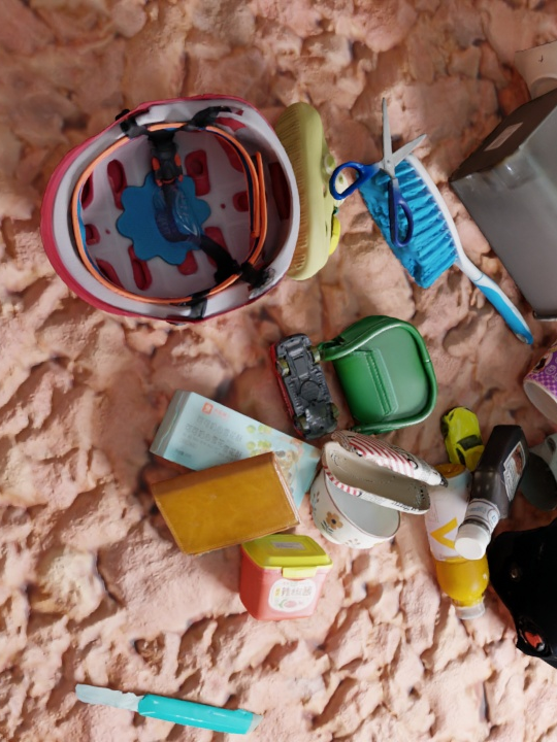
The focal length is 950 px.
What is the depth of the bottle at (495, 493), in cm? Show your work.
Endpoints: (515, 425), (469, 560)
Real size ≈ 17.0 cm
Apparent size = √((515 − 469)² + (560 − 425)²) = 143 px
Depth = focal length × real size / apparent size = 950 × 17.0 / 143 = 112.9 cm
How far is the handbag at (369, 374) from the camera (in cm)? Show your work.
Endpoints: (358, 320), (409, 426)
Real size ≈ 13.6 cm
Apparent size = √((409 − 358)² + (426 − 320)²) = 118 px
Depth = focal length × real size / apparent size = 950 × 13.6 / 118 = 109.5 cm
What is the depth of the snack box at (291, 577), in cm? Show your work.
Endpoints: (240, 566), (331, 566)
Real size ≈ 10.0 cm
Apparent size = 331 − 240 = 91 px
Depth = focal length × real size / apparent size = 950 × 10.0 / 91 = 104.4 cm
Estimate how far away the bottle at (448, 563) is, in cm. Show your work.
Endpoints: (440, 465), (470, 619)
Real size ≈ 19.2 cm
Apparent size = √((470 − 440)² + (619 − 465)²) = 157 px
Depth = focal length × real size / apparent size = 950 × 19.2 / 157 = 116.2 cm
